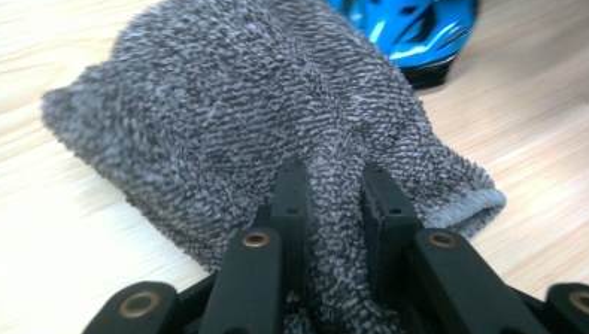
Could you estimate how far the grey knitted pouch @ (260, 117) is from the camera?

87 millimeters

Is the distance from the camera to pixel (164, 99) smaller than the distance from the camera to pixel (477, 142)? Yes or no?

yes

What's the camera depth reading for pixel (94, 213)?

112 millimeters

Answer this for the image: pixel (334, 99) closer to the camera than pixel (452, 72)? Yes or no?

yes

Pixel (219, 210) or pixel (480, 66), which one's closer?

pixel (219, 210)

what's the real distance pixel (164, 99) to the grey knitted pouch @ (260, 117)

24 millimeters

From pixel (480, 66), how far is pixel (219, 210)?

135 millimeters

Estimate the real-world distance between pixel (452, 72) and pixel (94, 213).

154 millimeters

